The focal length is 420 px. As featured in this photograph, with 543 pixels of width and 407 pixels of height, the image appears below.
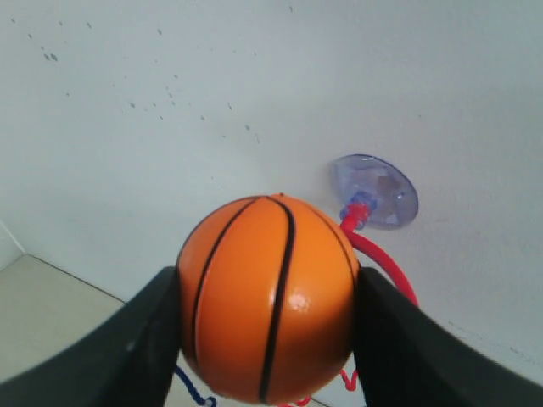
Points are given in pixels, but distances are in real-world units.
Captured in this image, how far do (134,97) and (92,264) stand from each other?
35.1 centimetres

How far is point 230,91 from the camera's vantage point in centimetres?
19.3

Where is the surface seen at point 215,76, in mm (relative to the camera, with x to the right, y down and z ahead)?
(-25, -51, 193)

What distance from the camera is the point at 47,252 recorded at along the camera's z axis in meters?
0.630

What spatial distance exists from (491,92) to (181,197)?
20.4 cm

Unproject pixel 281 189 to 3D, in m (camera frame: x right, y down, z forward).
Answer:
(0.006, 0.002, 0.215)

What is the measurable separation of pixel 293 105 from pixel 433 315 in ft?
0.401

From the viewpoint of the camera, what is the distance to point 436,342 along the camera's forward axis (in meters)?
0.081

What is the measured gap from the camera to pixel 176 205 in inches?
11.60

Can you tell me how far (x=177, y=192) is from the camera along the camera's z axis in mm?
282

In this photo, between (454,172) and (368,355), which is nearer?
(368,355)

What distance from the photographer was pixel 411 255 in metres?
0.189

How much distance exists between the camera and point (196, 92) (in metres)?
0.208

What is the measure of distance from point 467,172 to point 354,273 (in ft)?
0.217

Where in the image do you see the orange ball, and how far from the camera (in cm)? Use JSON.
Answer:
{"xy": [268, 298], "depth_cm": 9.6}

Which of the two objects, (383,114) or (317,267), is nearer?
(317,267)

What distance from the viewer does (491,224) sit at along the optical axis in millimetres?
155

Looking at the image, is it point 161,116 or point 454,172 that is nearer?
point 454,172
